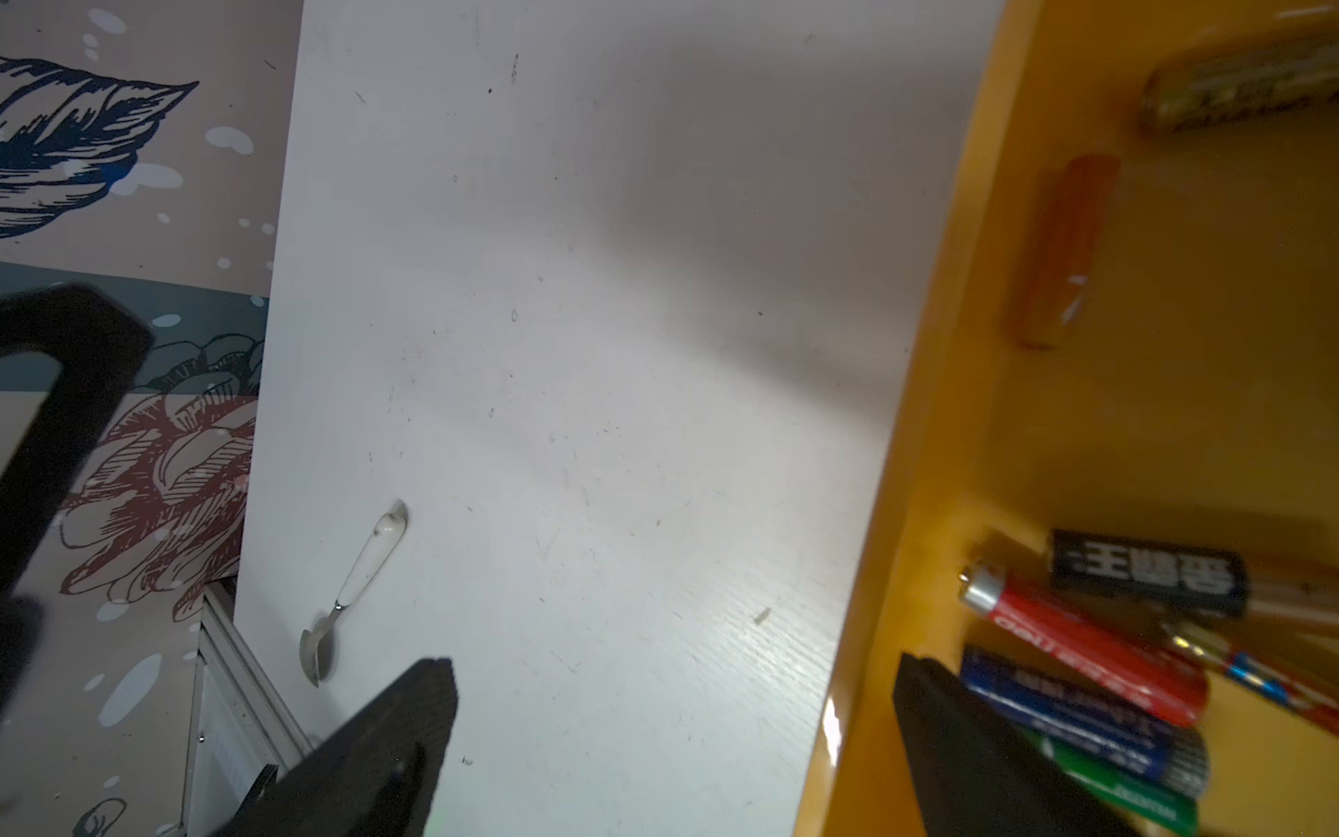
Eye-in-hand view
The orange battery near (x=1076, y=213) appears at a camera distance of 4.6 in.
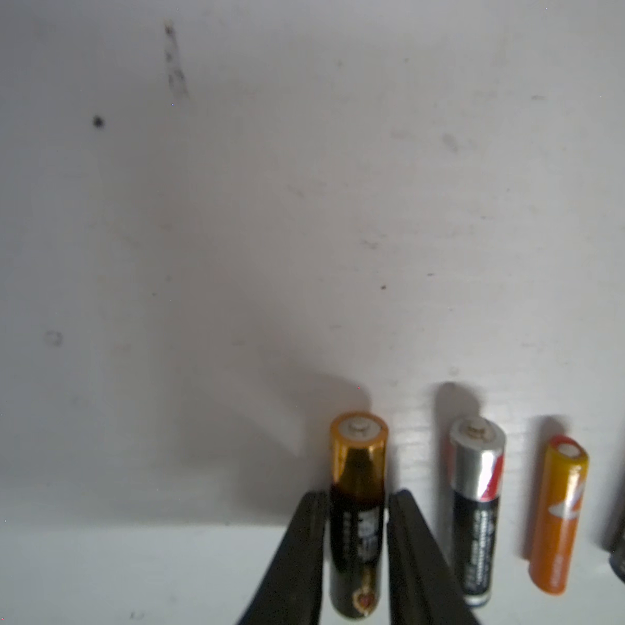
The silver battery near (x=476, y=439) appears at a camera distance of 3.4 in.
